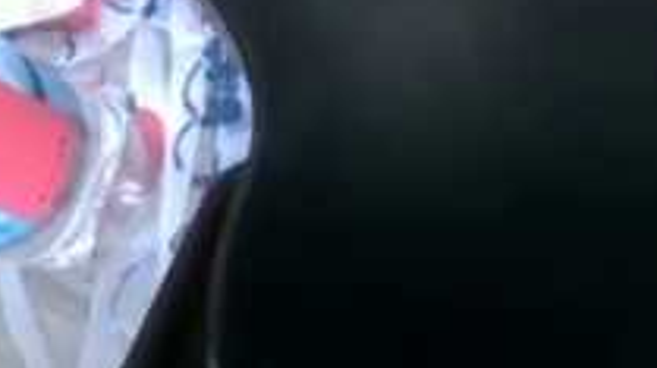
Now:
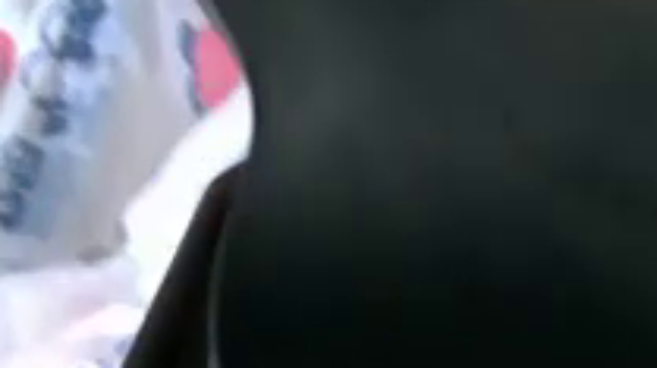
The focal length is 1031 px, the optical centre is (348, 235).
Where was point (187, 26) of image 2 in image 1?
hidden
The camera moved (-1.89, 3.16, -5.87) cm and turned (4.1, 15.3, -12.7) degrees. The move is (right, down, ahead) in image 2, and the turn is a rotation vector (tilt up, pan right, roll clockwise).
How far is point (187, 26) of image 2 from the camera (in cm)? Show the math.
Match in image 1: hidden, so can't triangulate
Estimated depth ≈ 34.2 cm
